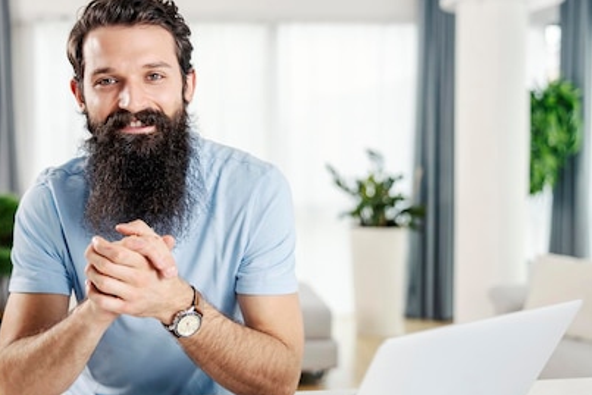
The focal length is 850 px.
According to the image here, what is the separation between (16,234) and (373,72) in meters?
4.95

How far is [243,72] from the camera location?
609 cm

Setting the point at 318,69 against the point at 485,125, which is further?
the point at 318,69

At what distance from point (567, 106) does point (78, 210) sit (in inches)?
193

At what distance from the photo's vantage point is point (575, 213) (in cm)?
618

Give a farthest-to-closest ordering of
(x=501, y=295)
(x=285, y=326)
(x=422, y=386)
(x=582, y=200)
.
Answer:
1. (x=582, y=200)
2. (x=501, y=295)
3. (x=285, y=326)
4. (x=422, y=386)

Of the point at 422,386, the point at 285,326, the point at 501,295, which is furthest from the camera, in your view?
the point at 501,295

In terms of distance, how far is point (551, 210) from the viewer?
6.32 m

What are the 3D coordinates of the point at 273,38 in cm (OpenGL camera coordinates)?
(-16, 116, -614)

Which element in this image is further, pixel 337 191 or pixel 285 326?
pixel 337 191

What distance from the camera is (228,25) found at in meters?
6.06

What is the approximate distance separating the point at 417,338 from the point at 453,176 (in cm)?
536

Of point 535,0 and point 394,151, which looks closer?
point 535,0

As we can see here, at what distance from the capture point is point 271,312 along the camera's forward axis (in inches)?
59.9

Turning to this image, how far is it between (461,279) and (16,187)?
3045 mm

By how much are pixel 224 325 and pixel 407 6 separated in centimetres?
519

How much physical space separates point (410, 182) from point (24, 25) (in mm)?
3016

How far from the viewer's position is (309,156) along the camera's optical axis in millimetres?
6233

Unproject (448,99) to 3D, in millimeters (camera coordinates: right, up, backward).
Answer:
(1102, 714, -6189)

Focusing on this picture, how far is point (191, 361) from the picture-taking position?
1548mm

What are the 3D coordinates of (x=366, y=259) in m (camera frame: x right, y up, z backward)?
(0.46, -0.41, -5.68)

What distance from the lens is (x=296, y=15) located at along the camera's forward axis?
20.0ft

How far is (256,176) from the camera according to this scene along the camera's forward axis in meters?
1.61
